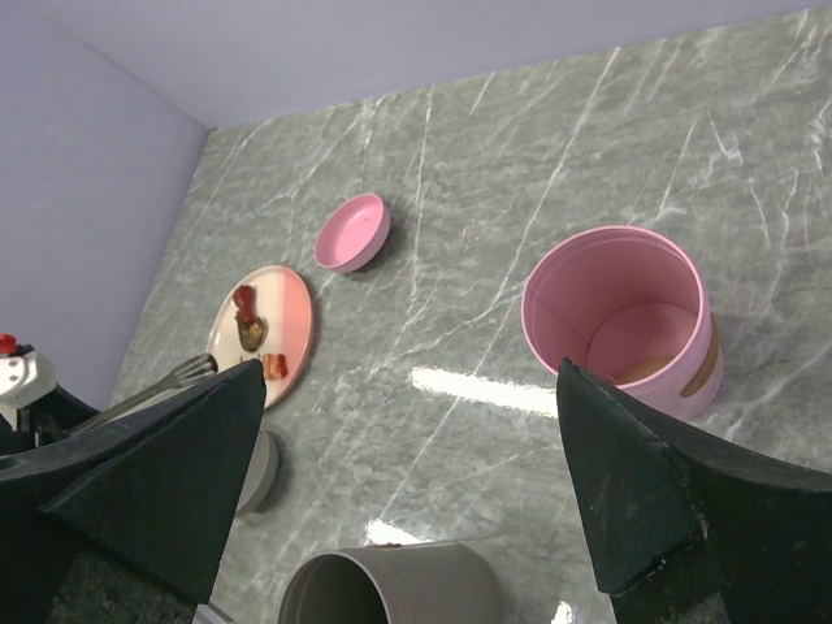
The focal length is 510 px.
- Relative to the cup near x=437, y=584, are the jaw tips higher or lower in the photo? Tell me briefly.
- In the photo, the jaw tips appear higher than the cup near x=437, y=584.
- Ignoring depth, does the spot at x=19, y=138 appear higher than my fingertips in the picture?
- Yes.
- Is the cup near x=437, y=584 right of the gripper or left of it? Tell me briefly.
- Right for the cup near x=437, y=584.
